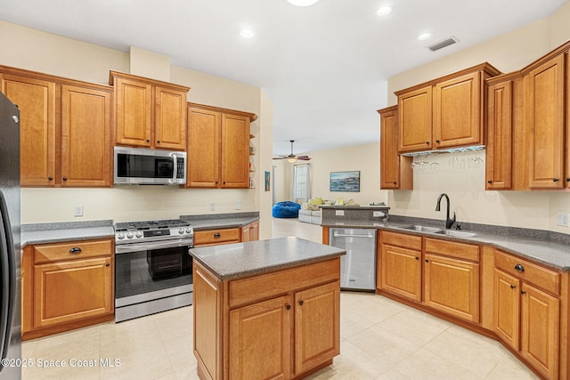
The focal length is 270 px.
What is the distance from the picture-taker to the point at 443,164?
342 centimetres

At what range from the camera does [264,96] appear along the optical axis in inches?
189

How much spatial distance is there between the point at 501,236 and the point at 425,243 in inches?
28.6

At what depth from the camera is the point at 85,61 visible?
3.11 m

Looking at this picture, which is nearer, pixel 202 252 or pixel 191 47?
pixel 202 252

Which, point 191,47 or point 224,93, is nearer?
point 191,47

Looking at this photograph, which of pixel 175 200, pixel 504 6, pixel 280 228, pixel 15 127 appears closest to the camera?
pixel 15 127

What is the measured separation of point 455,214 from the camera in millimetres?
3299

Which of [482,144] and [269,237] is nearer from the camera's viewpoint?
[482,144]

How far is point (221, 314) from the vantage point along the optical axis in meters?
1.53

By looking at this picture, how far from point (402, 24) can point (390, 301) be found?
122 inches

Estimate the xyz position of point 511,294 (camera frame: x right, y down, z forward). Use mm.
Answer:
(1876, 862, 2250)

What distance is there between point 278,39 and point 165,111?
5.13 feet

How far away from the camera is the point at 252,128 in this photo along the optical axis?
4508 mm

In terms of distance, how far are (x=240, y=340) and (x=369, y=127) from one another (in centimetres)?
683

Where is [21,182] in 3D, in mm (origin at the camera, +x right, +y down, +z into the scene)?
(-2513, -68, 2596)

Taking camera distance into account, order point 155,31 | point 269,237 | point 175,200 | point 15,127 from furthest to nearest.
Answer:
point 269,237
point 175,200
point 155,31
point 15,127

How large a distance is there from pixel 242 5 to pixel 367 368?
10.7 ft

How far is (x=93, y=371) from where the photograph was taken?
6.77 ft

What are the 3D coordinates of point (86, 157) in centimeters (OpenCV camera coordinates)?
(-212, -35, 291)

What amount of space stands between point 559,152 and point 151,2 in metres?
3.66

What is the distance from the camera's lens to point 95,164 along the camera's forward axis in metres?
2.95

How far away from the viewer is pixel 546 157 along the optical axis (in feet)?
7.47
